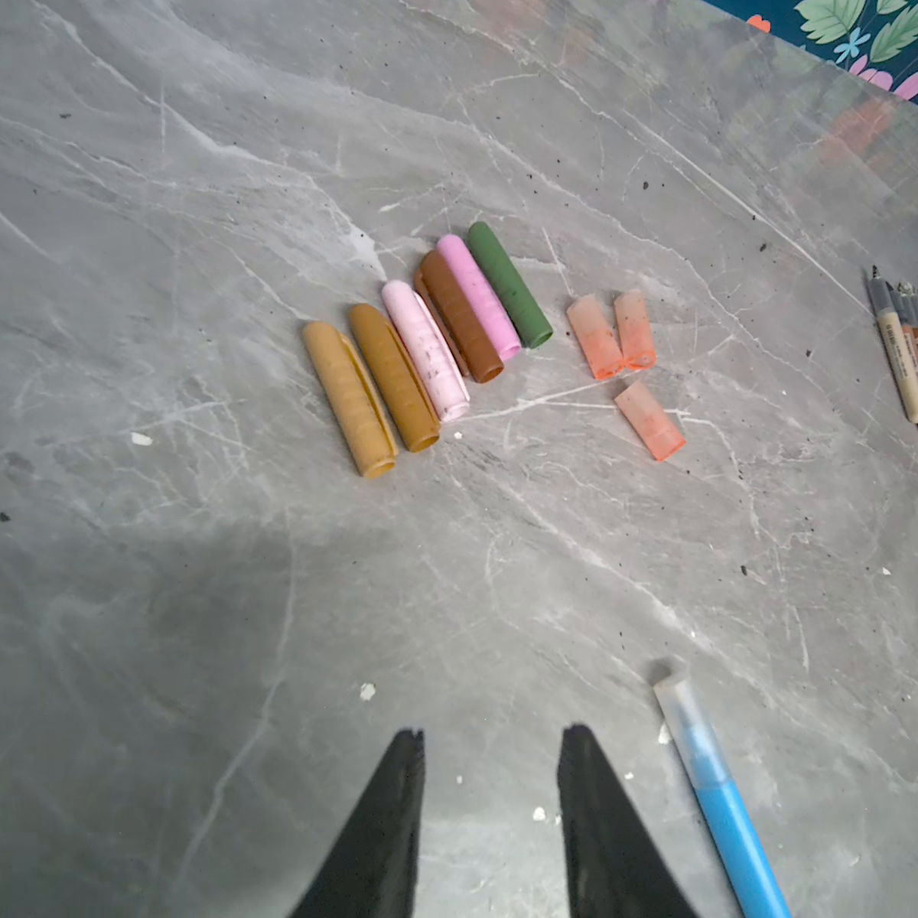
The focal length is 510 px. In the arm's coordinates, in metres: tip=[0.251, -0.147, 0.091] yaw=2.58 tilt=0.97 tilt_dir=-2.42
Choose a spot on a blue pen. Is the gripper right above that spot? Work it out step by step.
Blue pen: pixel (722, 802)
Going straight down, the gripper lands at: (391, 750)
Gap right in the picture ≈ 0.122 m
Gap up in the picture ≈ -0.019 m
Picture right, in the arm's axes = (cos(yaw), sin(yaw)) = (cos(2.58), sin(2.58)) = (-0.846, 0.533)
Picture up, in the arm's axes = (-sin(yaw), cos(yaw)) = (-0.533, -0.846)
Move = gap right · picture right + gap up · picture up = 0.122 · (-0.846, 0.533) + (-0.019) · (-0.533, -0.846) = (-0.093, 0.081) m
Target = tip + move = (0.251, -0.147) + (-0.093, 0.081) = (0.158, -0.066) m
Length of the move = √((-0.093)² + 0.081²) = 0.123 m
Lined up (within 0.02 m)? 0.123 ≥ 0.02, so no
